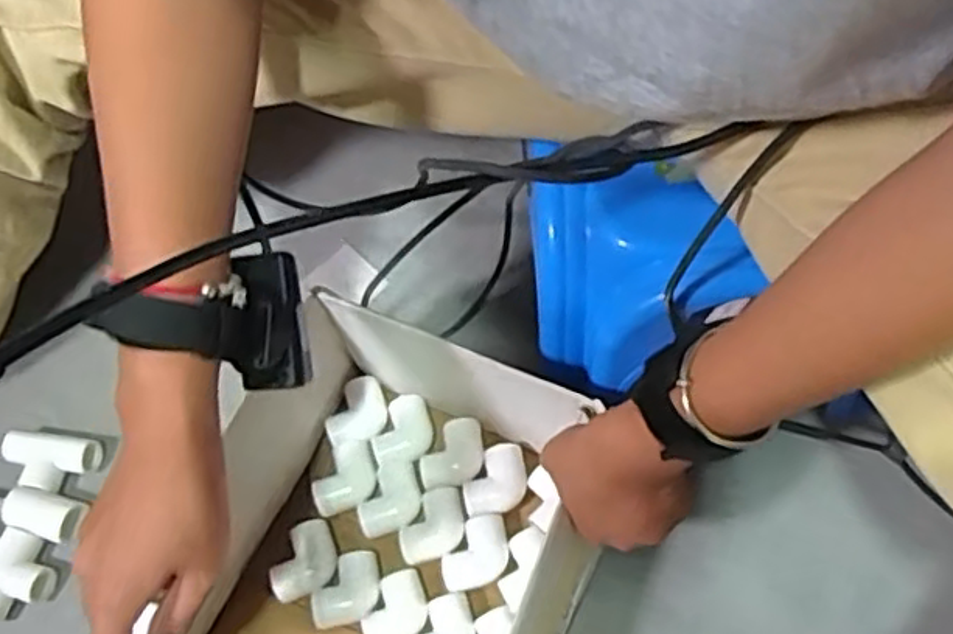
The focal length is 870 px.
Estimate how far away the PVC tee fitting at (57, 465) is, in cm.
63.6
